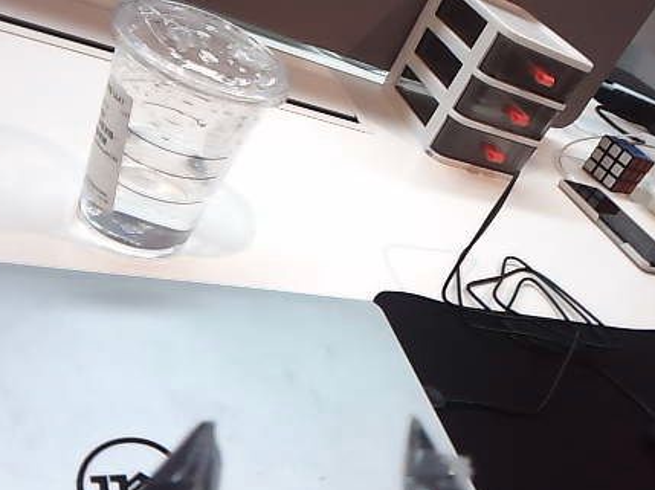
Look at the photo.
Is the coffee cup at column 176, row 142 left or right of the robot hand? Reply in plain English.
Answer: Aligning the TCP with the coffee cup at column 176, row 142 requires a shift to the left.
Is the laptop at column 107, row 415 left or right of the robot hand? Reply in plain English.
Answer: Aligning the TCP with the laptop at column 107, row 415 requires a shift to the left.
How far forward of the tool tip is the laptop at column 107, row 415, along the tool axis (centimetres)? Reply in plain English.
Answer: The laptop at column 107, row 415 lies ahead of the gripper tips, along the gripper axis, by 12.4 cm.
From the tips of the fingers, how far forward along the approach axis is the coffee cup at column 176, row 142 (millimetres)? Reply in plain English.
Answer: The forward distance from the fingertips along the gripper's axis to the coffee cup at column 176, row 142 is 239 mm.
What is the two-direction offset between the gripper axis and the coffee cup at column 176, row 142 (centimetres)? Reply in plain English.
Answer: The sideways and vertical offset from the gripper's axis to the coffee cup at column 176, row 142 is 9.3 cm left and 7.3 cm down.
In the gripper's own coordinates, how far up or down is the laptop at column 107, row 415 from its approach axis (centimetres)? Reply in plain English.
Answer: The gripper's vertical error to the laptop at column 107, row 415, expressed in its own frame, is 13.4 cm down.
